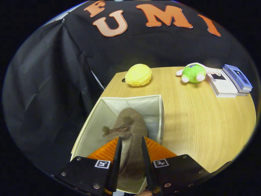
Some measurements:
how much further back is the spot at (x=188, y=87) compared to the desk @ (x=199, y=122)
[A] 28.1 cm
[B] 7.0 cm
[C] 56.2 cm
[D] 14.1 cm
[D] 14.1 cm
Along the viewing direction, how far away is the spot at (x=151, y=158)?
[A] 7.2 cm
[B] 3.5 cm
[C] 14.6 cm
[A] 7.2 cm
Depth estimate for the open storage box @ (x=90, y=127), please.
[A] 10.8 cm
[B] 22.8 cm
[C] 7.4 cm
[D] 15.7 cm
[B] 22.8 cm
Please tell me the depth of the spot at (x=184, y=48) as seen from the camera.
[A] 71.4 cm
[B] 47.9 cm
[B] 47.9 cm
